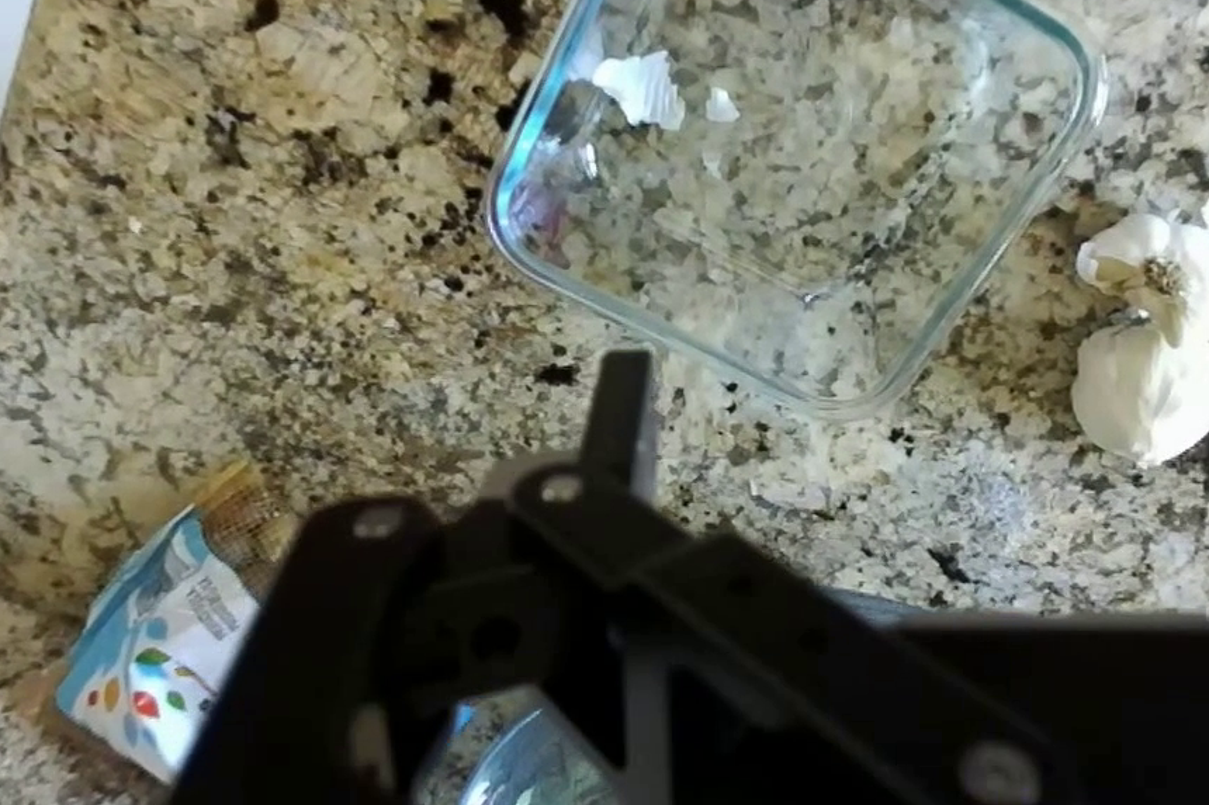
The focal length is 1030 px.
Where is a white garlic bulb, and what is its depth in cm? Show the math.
Pixel: (1149, 384)
Edge pixels: (1131, 457), (1157, 329)
Apparent size = sqrt((1157 - 1131)**2 + (457 - 329)**2) = 131 px
Actual size ~ 5.1 cm
Depth = focal length * actual size / apparent size = 1030 * 5.1 / 131 = 40.1 cm
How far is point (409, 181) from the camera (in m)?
0.412
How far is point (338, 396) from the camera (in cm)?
45.8
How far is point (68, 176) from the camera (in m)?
0.418
